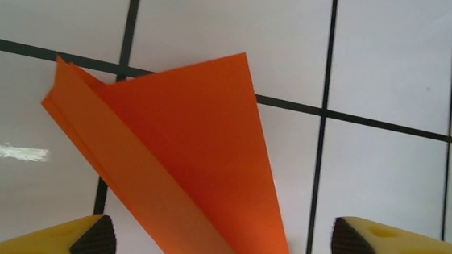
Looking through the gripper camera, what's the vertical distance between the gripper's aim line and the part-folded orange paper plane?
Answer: Up by 0.4 inches
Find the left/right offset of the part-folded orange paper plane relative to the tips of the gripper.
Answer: Left by 0.8 inches
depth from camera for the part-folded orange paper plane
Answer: 4.8 inches
